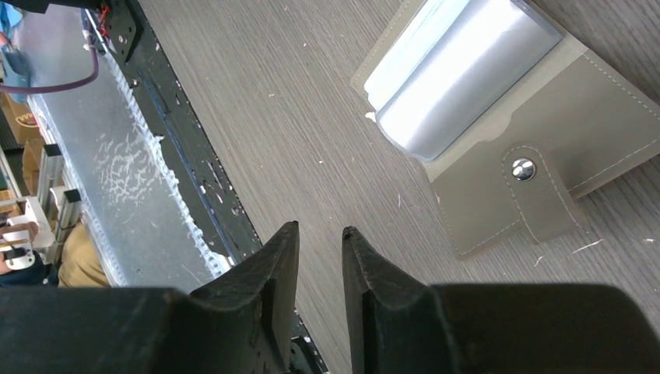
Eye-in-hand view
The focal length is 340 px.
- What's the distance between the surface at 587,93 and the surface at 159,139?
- Around 450mm.
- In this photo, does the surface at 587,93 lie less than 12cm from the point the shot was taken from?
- no
